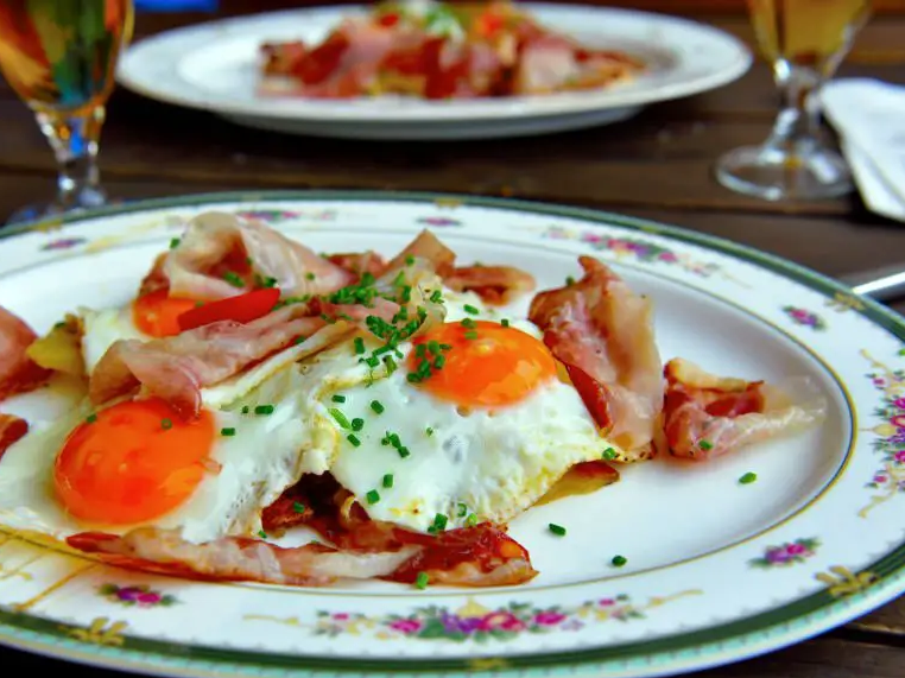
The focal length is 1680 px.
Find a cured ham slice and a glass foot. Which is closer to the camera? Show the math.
Cured ham slice: at (239, 557), depth ≈ 40.7 cm
Glass foot: at (785, 171), depth ≈ 70.9 cm
Comparison: 40.7 < 70.9
Closer: cured ham slice
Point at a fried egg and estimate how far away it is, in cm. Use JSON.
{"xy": [140, 471], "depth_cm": 43.9}
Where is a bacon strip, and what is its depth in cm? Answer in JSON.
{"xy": [196, 357], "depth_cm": 45.9}
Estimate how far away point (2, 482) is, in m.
0.453
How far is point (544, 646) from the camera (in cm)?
37.1
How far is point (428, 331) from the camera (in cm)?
46.5
